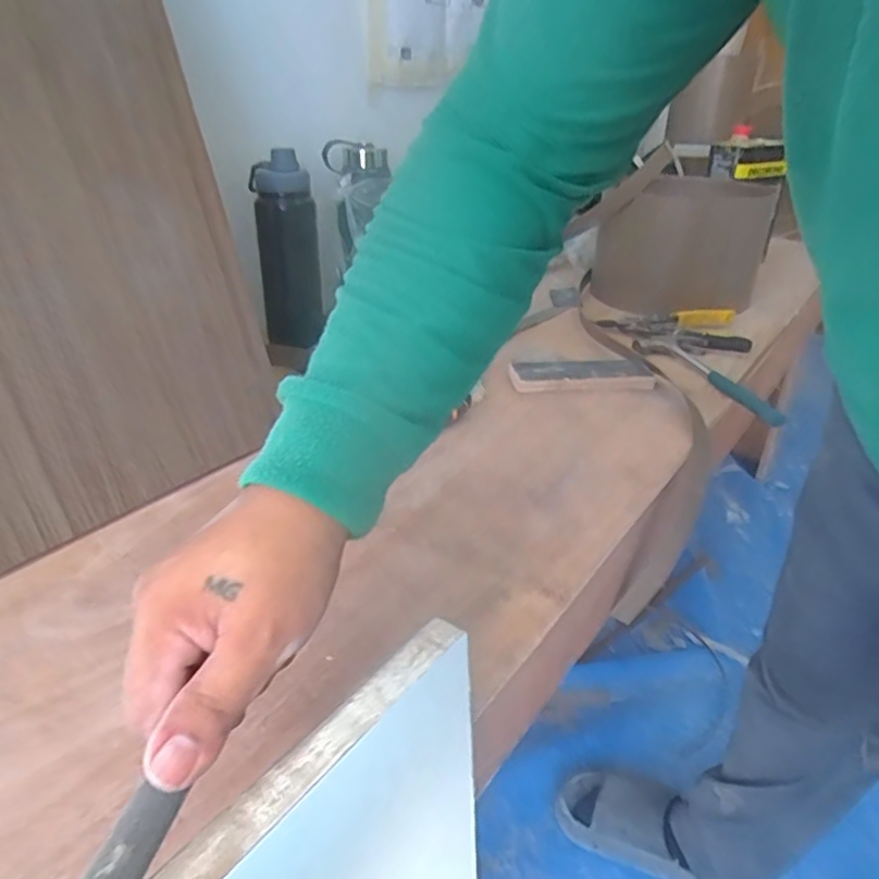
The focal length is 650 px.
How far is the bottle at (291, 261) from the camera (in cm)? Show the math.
Edges: (276, 147), (302, 349)
Actual size ≈ 27.4 cm
Size in the image = sqrt((302 - 276)^2 + (349 - 147)^2) = 204 px
Depth = focal length * actual size / size in the image = 650 * 27.4 / 204 = 87.3 cm
